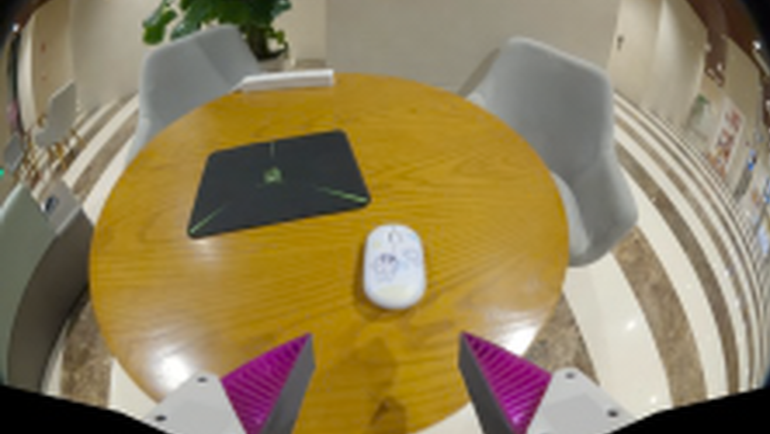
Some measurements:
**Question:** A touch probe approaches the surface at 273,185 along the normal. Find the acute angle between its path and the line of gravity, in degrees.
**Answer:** 2

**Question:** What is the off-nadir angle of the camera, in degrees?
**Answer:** 45

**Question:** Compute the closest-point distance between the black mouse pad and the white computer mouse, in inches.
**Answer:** 2.6

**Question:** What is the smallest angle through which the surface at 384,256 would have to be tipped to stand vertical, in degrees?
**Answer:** 83

